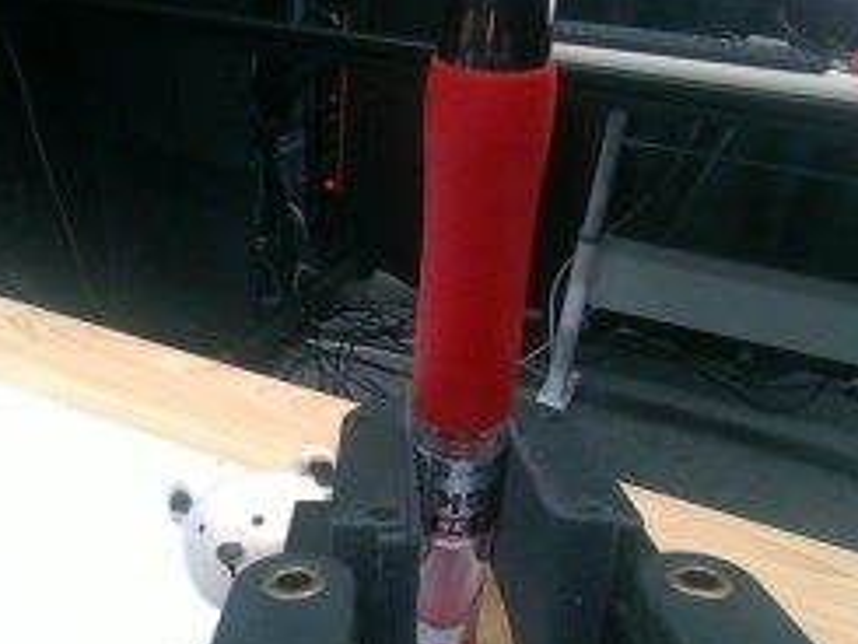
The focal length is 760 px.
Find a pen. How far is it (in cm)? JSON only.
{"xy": [492, 71], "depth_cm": 7.2}
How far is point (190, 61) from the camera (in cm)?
123.5
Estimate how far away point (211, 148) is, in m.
1.326
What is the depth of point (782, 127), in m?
0.828
